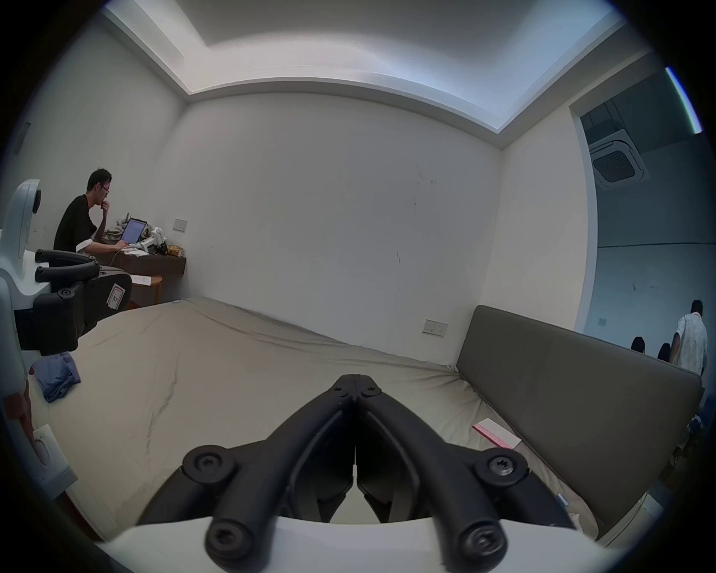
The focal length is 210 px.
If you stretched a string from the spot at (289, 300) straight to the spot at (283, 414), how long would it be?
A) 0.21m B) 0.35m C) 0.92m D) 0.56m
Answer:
C
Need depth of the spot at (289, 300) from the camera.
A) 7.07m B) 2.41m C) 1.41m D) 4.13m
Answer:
C
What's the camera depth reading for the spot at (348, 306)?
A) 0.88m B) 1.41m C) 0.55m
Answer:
B
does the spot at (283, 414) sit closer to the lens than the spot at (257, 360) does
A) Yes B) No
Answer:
A
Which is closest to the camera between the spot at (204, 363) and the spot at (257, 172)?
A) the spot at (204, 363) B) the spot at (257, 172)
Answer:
A
